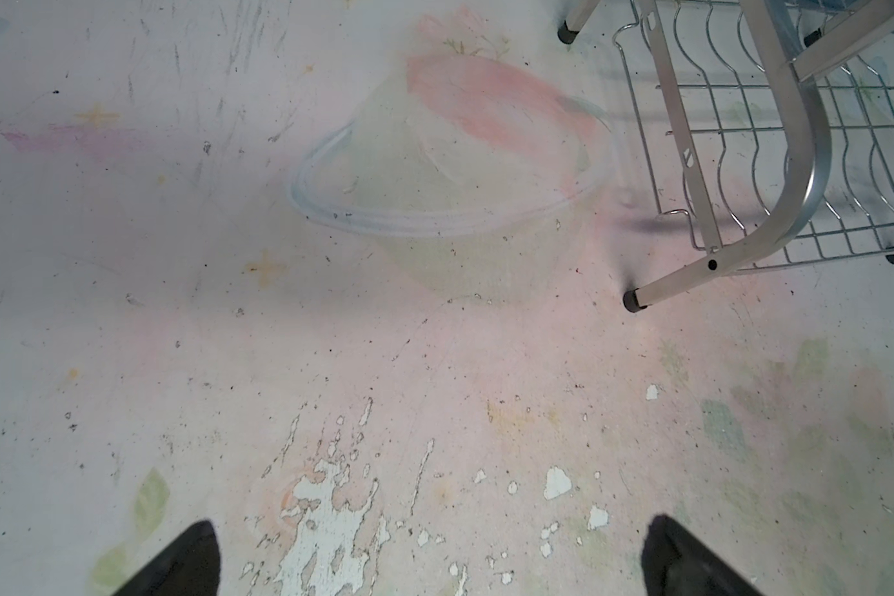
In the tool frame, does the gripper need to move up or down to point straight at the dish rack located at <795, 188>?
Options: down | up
up
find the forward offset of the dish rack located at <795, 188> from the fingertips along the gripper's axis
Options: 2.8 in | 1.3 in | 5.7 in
5.7 in
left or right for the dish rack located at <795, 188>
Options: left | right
right
